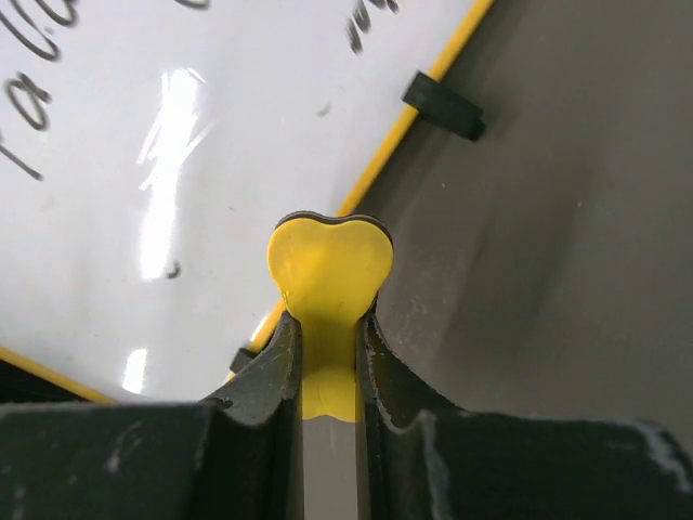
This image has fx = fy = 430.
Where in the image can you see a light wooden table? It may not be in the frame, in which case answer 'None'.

None

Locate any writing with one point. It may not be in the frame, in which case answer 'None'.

(x=43, y=54)

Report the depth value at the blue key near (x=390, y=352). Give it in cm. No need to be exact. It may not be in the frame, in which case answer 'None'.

None

